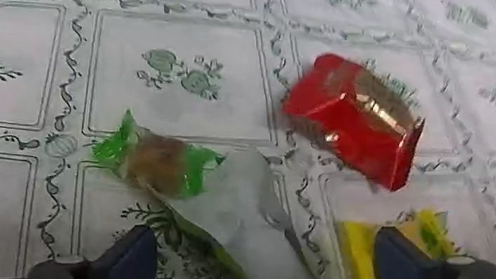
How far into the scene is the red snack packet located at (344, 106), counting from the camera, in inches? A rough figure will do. 9 inches from the camera.
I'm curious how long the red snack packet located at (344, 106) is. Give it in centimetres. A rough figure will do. Approximately 6 centimetres.
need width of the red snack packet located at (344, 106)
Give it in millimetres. Around 38 millimetres across.
